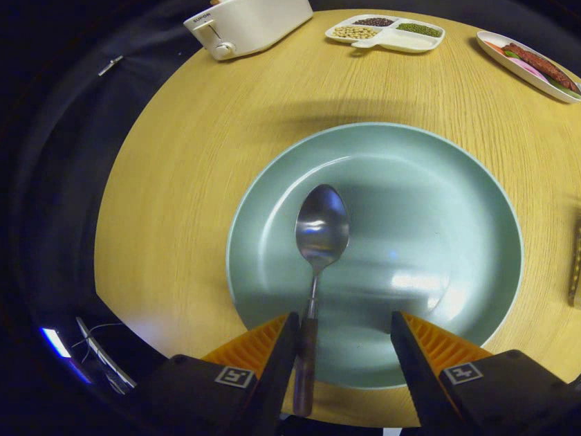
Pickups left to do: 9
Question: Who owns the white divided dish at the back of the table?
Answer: Can't tell from the photo.

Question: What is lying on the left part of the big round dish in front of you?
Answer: A spoon.

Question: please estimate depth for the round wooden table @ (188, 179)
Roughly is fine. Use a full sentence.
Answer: Seen from the camera, the round wooden table @ (188, 179) lies at a depth of 9 inches.

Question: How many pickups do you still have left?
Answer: 9 pickups.

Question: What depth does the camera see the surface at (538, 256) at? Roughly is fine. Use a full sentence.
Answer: The distance between the lens and the surface at (538, 256) is 4 inches.

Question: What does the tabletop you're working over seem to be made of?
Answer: Light-coloured wood.

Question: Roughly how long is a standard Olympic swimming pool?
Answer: An Olympic swimming pool is 50 metres long.

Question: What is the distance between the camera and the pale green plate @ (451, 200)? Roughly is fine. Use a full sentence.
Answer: The z-distance from the camera to the pale green plate @ (451, 200) is 5 inches.

